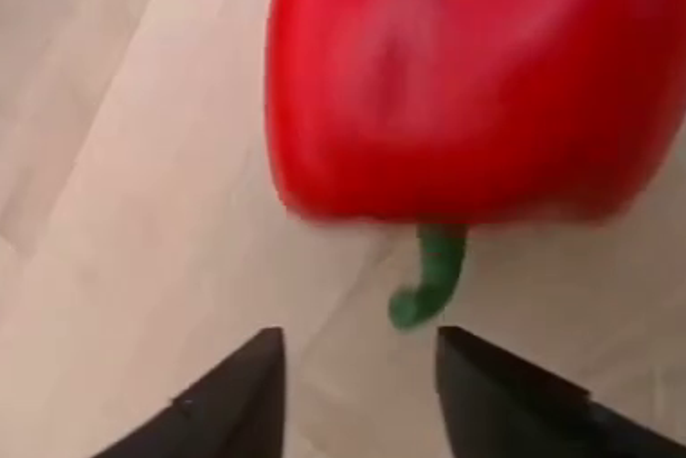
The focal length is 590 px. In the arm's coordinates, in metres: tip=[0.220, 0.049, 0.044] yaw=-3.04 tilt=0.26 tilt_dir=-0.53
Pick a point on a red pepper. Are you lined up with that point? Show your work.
Red pepper: pixel (490, 65)
Spot straight below the gripper: (385, 291)
Offset right in the image ≈ 0.020 m
Offset up in the image ≈ 0.050 m
Image right, in the arm's axes = (cos(yaw), sin(yaw)) = (cos(-3.04), sin(-3.04)) = (-0.995, -0.101)
Image up, in the arm's axes = (-sin(yaw), cos(yaw)) = (0.101, -0.995)
Move = offset right × image right + offset up × image up = 0.020 × (-0.995, -0.101) + 0.050 × (0.101, -0.995) = (-0.015, -0.052) m
Target = tip + move = (0.220, 0.049) + (-0.015, -0.052) = (0.205, -0.003) m
Length of the move = √((-0.015)² + (-0.052)²) = 0.054 m
Lined up (within 0.02 m)? 0.054 ≥ 0.02, so no
